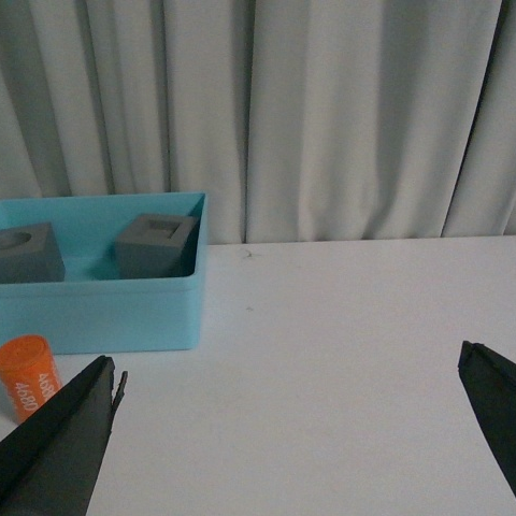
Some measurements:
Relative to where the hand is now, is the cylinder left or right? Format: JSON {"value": "left"}
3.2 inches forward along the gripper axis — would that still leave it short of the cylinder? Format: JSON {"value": true}
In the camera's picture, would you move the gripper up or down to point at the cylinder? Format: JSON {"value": "down"}
